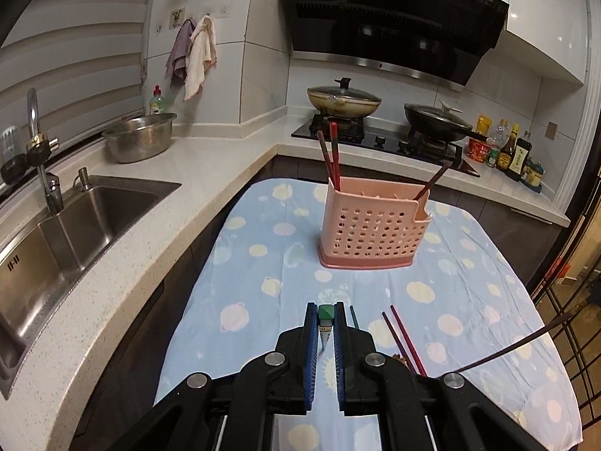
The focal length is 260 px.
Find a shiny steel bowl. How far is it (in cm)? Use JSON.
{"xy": [141, 137], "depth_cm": 56.4}
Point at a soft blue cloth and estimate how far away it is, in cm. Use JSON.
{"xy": [461, 302], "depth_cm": 41.1}
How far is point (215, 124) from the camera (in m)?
0.777
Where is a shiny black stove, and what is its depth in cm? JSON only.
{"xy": [415, 145], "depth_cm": 101.8}
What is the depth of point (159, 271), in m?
0.325
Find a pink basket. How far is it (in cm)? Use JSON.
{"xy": [373, 225], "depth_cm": 39.8}
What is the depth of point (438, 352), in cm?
32.6
